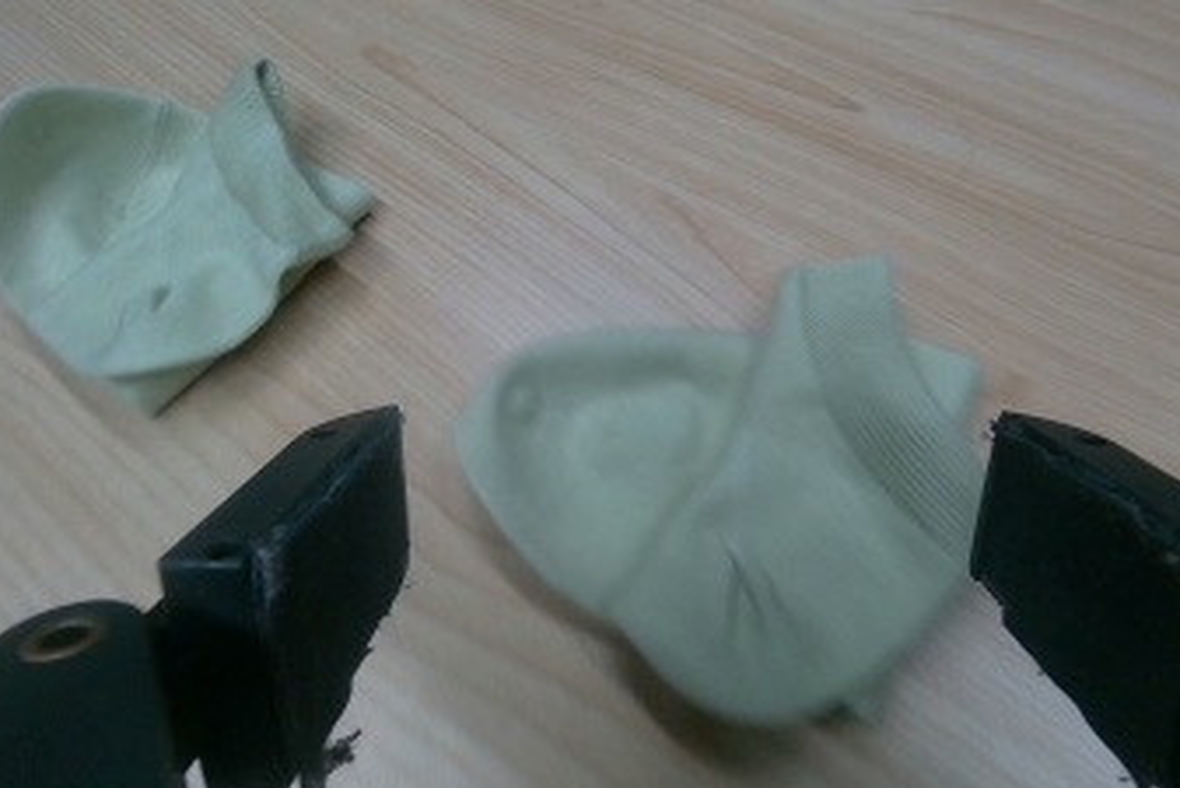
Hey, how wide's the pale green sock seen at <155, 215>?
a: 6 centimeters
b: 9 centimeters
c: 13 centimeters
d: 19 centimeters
b
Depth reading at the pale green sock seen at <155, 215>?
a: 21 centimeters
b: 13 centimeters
a
